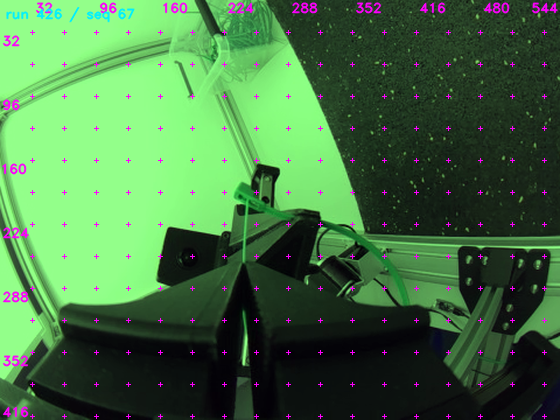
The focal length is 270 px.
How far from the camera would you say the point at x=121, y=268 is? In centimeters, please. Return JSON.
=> {"answer_cm": 64.4}
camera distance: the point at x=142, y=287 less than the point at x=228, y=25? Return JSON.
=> {"answer": false}
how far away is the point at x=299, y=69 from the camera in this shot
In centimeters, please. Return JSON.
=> {"answer_cm": 49.7}
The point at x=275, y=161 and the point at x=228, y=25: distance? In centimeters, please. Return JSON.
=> {"answer_cm": 39.1}
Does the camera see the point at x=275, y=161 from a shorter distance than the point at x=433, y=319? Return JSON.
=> {"answer": false}
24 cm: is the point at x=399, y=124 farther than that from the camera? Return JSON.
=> {"answer": true}
